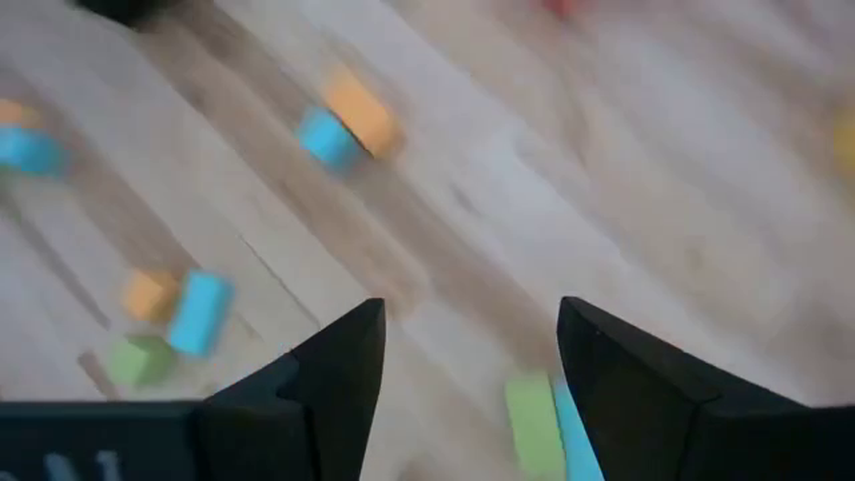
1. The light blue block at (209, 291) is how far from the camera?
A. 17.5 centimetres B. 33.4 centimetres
B.
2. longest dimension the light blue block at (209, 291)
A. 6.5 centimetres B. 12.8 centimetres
A.
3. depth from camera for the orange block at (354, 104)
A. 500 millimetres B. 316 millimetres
B.
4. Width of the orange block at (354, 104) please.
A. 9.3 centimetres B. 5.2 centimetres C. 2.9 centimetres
C.
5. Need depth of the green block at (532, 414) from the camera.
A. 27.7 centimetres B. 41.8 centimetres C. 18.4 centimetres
A.
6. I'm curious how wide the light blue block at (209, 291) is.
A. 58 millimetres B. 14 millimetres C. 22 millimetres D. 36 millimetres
D.
